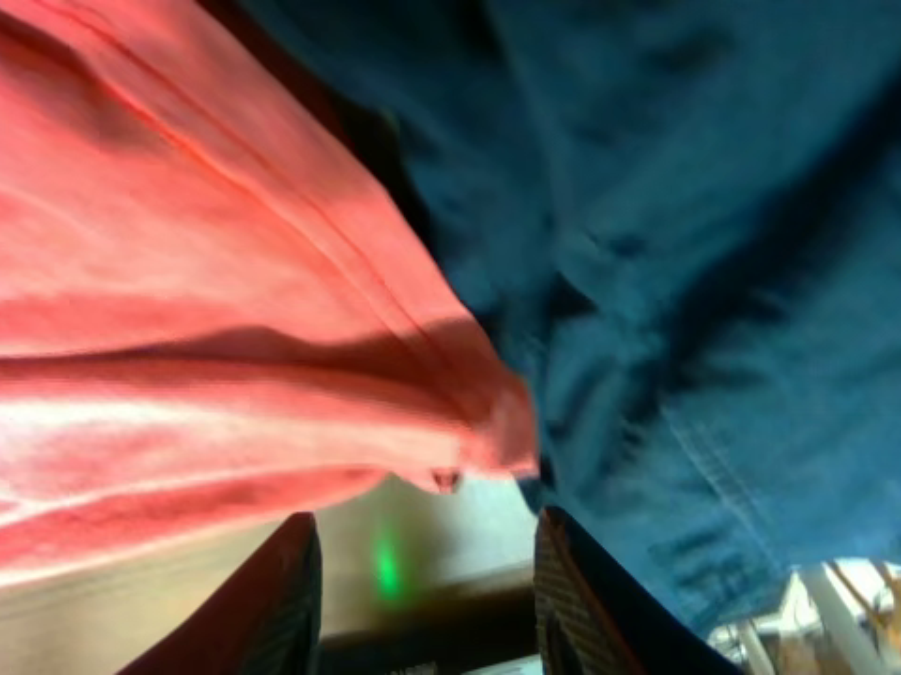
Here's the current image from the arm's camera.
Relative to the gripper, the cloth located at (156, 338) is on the left.
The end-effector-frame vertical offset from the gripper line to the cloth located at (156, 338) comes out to 12 millimetres up.
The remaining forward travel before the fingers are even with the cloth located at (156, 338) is 56 millimetres.
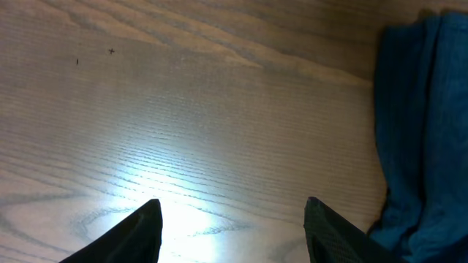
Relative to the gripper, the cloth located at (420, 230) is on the right.
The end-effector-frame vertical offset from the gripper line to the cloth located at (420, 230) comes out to 135 millimetres down.
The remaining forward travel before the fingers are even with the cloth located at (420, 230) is 118 millimetres.
